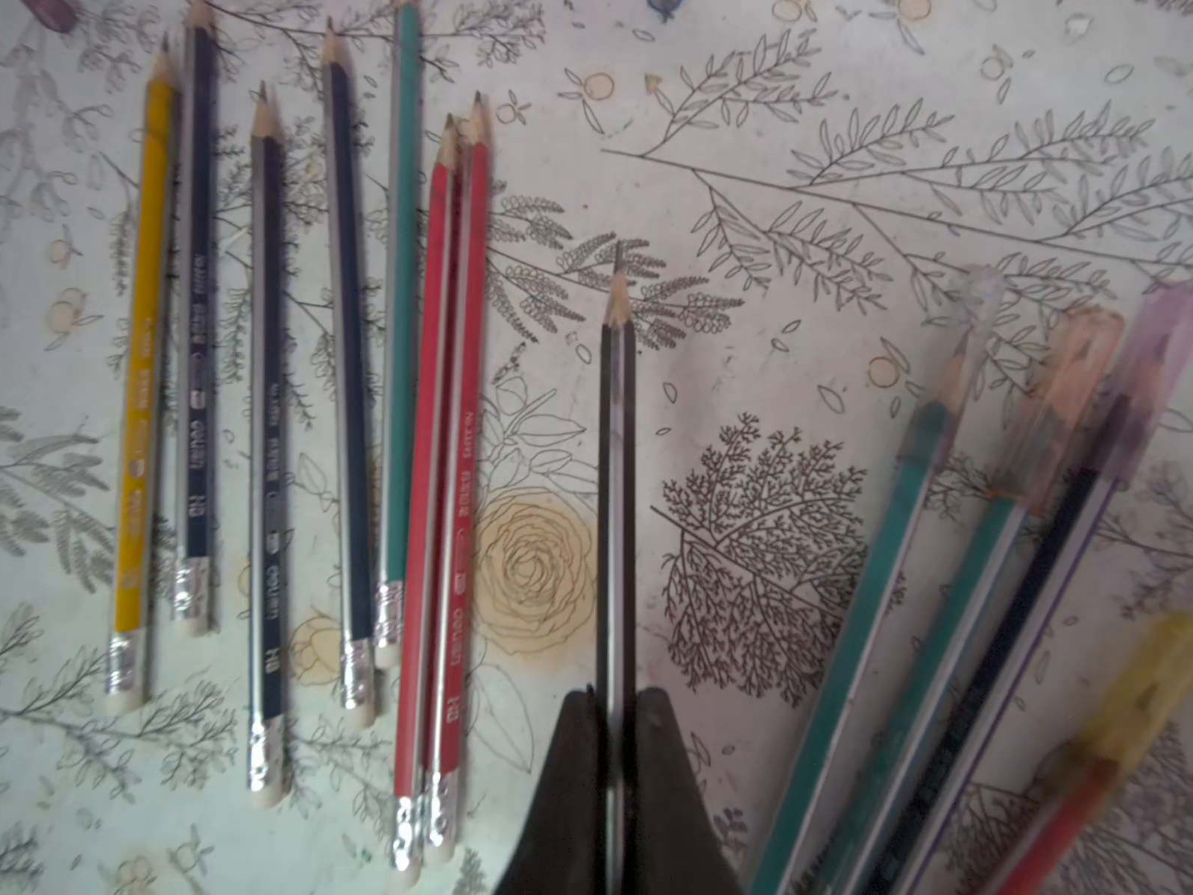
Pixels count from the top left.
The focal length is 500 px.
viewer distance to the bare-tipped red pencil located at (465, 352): 13 centimetres
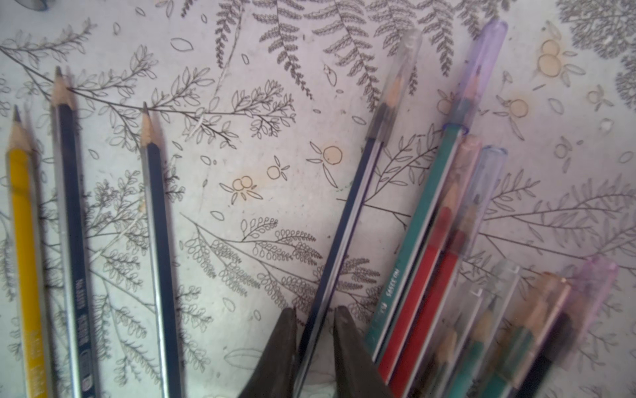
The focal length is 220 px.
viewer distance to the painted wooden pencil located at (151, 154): 10 centimetres
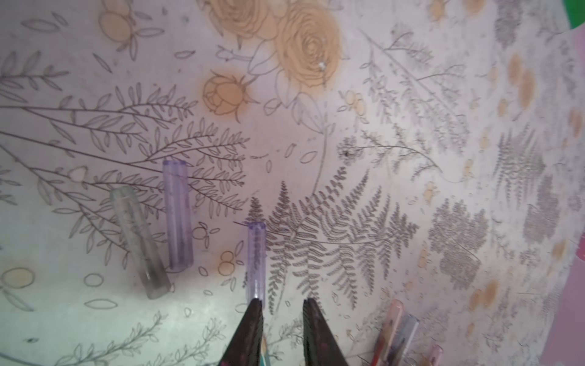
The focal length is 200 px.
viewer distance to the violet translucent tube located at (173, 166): 8 centimetres
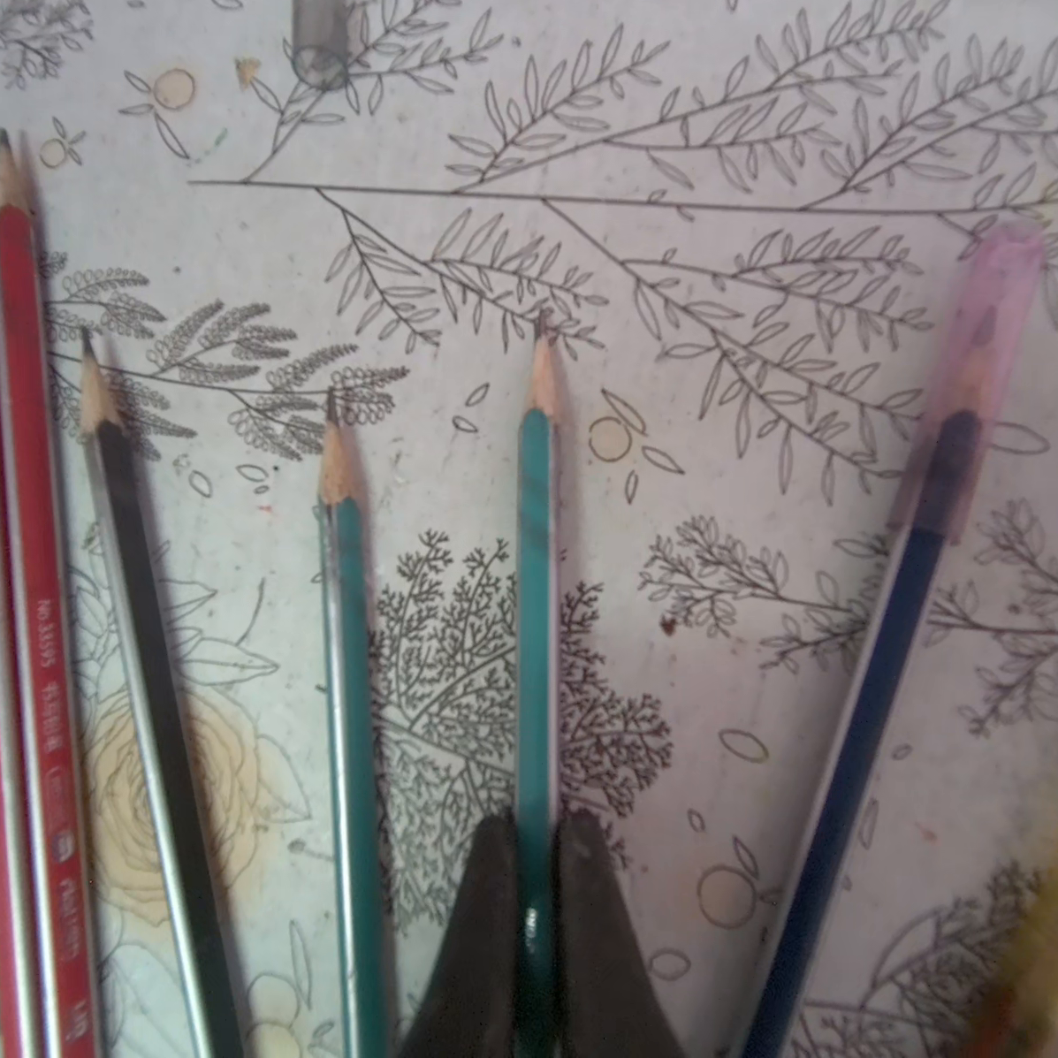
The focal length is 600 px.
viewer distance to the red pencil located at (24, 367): 11 centimetres
